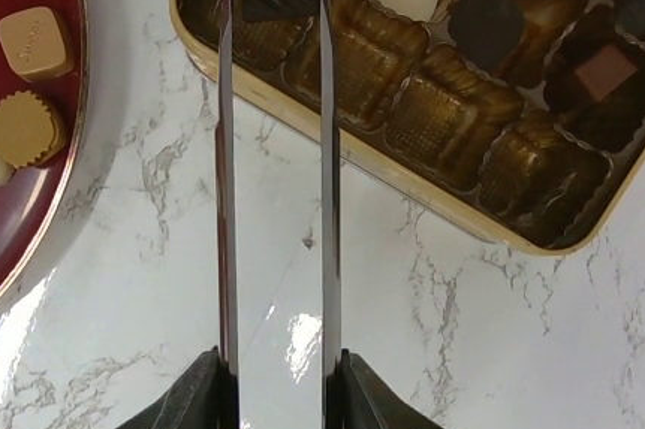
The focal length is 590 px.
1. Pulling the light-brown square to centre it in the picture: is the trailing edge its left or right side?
left
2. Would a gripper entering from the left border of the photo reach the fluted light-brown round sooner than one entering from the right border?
yes
